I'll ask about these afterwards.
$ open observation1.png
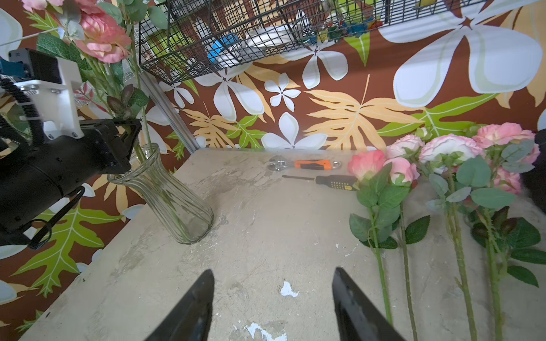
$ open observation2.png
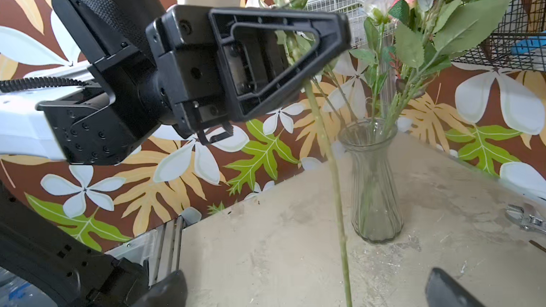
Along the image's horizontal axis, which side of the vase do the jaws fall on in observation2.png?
left
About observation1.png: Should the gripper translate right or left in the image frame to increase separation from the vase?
right
